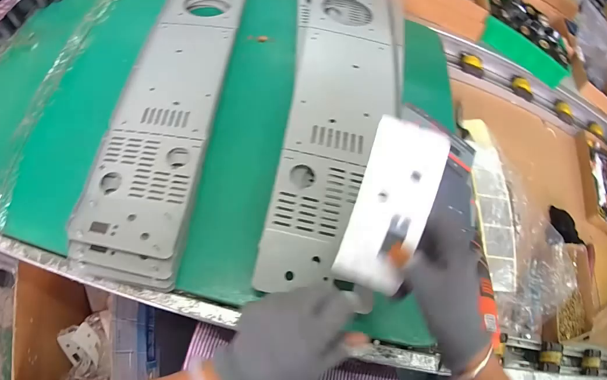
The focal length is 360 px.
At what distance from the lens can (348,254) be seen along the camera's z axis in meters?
0.31

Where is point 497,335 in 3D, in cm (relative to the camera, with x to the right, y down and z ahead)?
(28.9, 18.5, 42.4)

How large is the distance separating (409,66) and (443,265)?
1.439ft

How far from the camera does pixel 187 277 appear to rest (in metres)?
0.41

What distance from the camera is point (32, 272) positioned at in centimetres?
68.9

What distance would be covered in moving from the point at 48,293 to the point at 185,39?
0.77 meters

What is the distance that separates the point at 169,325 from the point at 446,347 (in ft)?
1.51

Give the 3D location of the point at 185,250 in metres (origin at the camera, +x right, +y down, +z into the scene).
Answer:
(-0.144, 0.074, 0.417)

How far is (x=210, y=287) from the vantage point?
418mm

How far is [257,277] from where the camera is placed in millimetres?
384

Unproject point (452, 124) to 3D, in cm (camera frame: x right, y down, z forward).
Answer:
(26.2, -11.4, 57.4)

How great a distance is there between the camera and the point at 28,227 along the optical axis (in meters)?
0.41

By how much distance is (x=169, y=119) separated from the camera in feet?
1.53

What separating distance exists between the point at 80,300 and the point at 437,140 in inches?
43.11

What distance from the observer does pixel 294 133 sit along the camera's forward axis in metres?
0.45

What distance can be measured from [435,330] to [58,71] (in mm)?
698

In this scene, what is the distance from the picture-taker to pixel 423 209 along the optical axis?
0.30 metres
